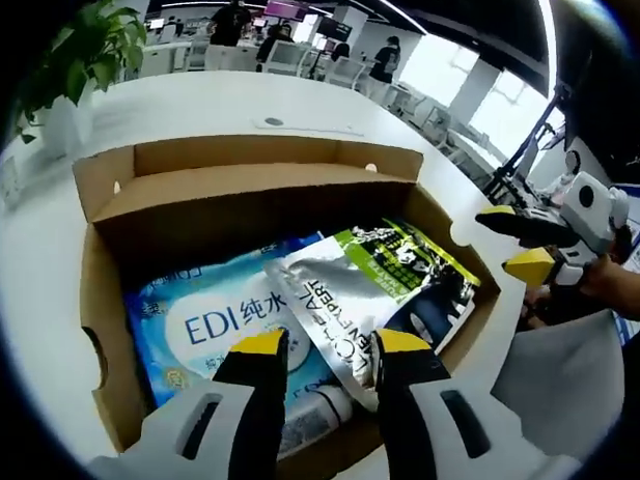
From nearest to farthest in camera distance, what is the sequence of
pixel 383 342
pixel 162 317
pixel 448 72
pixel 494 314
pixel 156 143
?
pixel 383 342
pixel 162 317
pixel 156 143
pixel 494 314
pixel 448 72

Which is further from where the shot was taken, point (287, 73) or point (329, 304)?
point (287, 73)

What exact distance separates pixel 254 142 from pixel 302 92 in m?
0.534

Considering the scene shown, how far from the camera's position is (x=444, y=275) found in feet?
0.556

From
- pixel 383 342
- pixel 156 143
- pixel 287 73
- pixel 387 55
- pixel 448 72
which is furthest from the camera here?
pixel 448 72

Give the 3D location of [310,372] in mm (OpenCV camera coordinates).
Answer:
(-7, 89, 128)

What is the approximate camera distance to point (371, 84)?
9.635 feet

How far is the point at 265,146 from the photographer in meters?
0.261

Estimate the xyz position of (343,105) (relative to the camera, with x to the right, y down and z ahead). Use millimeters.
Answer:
(79, -478, 670)

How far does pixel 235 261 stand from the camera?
0.494 ft

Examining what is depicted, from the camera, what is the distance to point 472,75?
2.921 metres

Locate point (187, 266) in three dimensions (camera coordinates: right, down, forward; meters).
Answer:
(-0.095, 0.020, 0.135)

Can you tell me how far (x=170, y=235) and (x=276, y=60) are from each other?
2.711 metres

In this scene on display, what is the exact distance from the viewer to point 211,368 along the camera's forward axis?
10.9 cm

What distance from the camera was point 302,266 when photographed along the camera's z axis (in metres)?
0.151

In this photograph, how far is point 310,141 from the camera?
294 millimetres

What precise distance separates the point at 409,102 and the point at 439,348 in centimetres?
505.1

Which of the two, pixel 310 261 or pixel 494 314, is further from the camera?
pixel 494 314

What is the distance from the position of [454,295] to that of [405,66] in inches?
247.29

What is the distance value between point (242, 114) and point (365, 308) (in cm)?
44.5

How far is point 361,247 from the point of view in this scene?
176 millimetres

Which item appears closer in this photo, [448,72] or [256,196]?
[256,196]

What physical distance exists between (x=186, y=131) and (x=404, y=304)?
409mm
